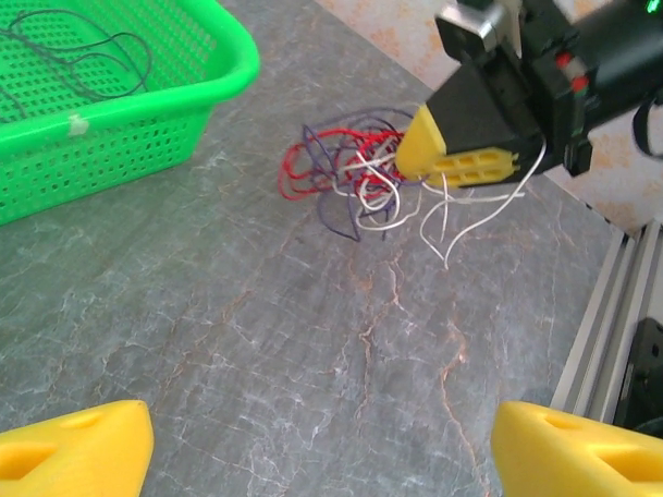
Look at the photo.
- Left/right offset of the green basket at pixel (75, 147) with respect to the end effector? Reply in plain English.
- Compared with the fingertips, the green basket at pixel (75, 147) sits off to the side by 13.7 cm left.
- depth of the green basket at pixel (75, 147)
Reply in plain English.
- The camera's distance to the green basket at pixel (75, 147) comes out to 23.5 cm.
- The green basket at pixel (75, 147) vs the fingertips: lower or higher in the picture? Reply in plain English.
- In the picture, the green basket at pixel (75, 147) appears higher than the fingertips.
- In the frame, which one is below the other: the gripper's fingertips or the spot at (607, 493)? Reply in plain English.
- In the frame, the spot at (607, 493) is below the gripper's fingertips.
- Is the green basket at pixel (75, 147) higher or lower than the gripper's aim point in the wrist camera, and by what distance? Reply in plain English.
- To bring the jaws onto the green basket at pixel (75, 147) vertically in the wrist view, the gripper should travel 2.7 cm up.
